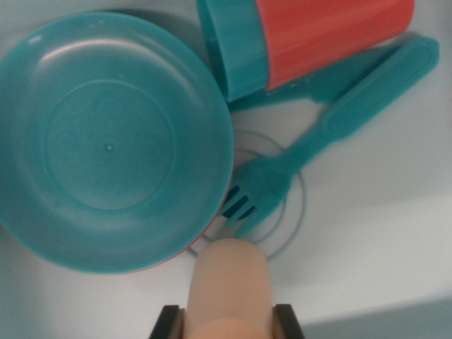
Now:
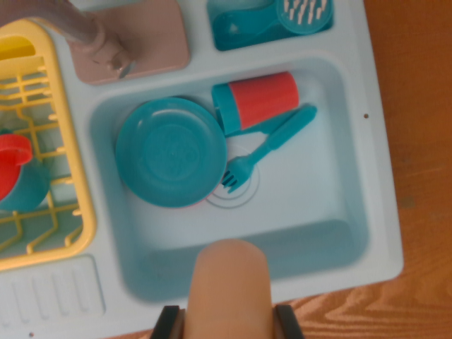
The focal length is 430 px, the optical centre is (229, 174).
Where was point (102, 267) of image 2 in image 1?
out of view
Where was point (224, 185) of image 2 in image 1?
[228, 218]
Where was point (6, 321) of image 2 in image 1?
out of view
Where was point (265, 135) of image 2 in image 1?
[321, 107]
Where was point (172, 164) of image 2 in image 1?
[109, 172]
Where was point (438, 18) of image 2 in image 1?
out of view
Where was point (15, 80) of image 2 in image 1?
out of view
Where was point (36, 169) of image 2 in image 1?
out of view
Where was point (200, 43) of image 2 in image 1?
out of view
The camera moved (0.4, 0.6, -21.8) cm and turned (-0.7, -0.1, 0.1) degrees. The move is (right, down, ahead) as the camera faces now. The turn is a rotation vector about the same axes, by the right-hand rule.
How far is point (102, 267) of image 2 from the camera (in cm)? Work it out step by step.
Same point in image 1: out of view, so can't triangulate
Depth by eye: about 34.2 cm
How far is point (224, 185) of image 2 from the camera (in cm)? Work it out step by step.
Same point in image 1: (228, 218)
Lens distortion: small
With the camera's turn undone = (228, 218) rotated by (0.7, 0.1, -0.1) degrees = (229, 213)
Shift in y = 213 - 185 = 28 px
Pixels from centre = 213 - 174 = 39 px
Depth = (focal length * move down - pixels from centre * move ahead) / shift = (430 * 0.6 - 39 * (-21.8)) / 28 = (258 - (-850.2)) / 28 = 1108.2 / 28 = 39.6 cm
